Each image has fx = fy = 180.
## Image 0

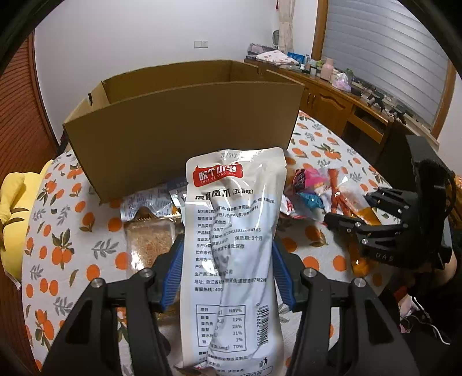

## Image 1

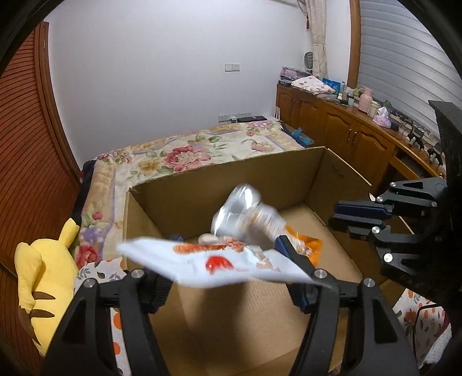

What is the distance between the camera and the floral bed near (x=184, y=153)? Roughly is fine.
102 cm.
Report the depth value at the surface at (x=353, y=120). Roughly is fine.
Its depth is about 108 cm.
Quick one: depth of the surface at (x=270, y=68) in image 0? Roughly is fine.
The surface at (x=270, y=68) in image 0 sits about 152 cm away.
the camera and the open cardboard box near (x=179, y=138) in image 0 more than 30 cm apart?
No
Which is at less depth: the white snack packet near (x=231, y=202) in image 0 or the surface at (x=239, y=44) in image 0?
The white snack packet near (x=231, y=202) in image 0, it seems.
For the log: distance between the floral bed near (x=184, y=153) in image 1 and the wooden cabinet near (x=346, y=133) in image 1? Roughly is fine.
~127 cm
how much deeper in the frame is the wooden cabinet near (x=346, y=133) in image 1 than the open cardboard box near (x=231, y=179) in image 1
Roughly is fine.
Approximately 95 cm.
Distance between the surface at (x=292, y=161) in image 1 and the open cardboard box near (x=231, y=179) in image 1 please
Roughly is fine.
Around 10 cm, point to point.
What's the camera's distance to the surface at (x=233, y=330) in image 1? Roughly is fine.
I'd say 17 cm.
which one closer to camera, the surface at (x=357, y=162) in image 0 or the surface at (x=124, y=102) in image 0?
Pretty sure it's the surface at (x=124, y=102) in image 0.
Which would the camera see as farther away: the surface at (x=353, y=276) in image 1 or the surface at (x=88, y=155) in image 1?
The surface at (x=88, y=155) in image 1, it's more distant.
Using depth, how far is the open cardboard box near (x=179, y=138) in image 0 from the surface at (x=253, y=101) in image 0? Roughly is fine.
Around 10 cm, point to point.
